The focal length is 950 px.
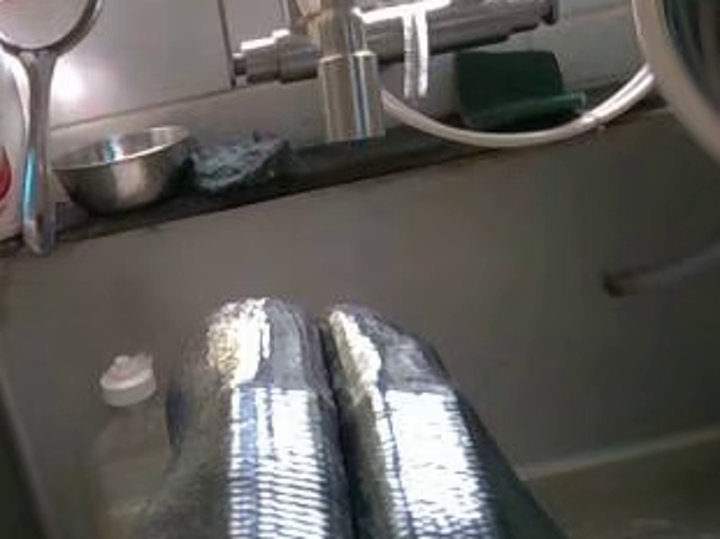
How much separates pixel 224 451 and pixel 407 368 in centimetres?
1.9

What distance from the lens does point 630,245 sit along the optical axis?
1.935 ft

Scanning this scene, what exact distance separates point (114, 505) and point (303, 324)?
0.439 meters

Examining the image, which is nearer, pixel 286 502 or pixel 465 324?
pixel 286 502

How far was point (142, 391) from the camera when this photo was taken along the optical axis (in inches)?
18.83

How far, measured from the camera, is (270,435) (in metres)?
0.067

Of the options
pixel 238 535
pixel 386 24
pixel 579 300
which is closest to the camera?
pixel 238 535

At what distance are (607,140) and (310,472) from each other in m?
0.528

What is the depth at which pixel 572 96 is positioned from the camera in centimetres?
54.8

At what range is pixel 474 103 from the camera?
575 mm

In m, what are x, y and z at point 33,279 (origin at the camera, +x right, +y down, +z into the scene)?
(-0.192, 0.006, 0.525)

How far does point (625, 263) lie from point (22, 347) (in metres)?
0.373

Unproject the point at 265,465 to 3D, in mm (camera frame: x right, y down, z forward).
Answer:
(-7, 14, 64)

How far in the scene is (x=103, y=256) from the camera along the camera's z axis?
0.530 metres

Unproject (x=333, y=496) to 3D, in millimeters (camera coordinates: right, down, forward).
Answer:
(-2, 16, 65)

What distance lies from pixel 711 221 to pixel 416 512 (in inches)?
22.55

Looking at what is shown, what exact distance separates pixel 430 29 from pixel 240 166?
5.30 inches

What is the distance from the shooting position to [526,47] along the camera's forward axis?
59.9 centimetres

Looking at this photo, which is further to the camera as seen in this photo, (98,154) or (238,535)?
(98,154)

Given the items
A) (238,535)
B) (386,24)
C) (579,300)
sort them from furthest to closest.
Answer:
(579,300) → (386,24) → (238,535)

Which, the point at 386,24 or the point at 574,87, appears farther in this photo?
the point at 574,87

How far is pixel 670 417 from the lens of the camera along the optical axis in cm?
63.3

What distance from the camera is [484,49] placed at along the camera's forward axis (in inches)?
23.68
